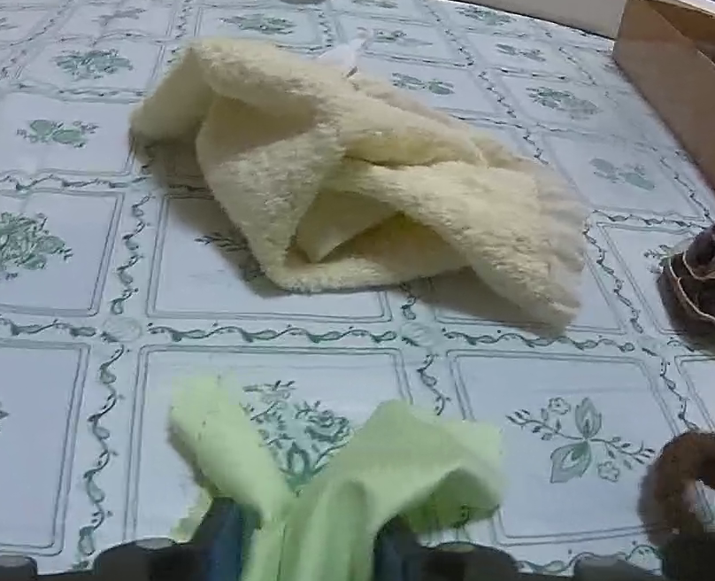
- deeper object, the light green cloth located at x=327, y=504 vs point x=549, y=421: Point x=549, y=421
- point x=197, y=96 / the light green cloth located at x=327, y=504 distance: 19 cm
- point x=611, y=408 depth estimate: 22 cm
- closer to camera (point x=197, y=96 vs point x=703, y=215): Point x=197, y=96
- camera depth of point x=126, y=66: 36 cm
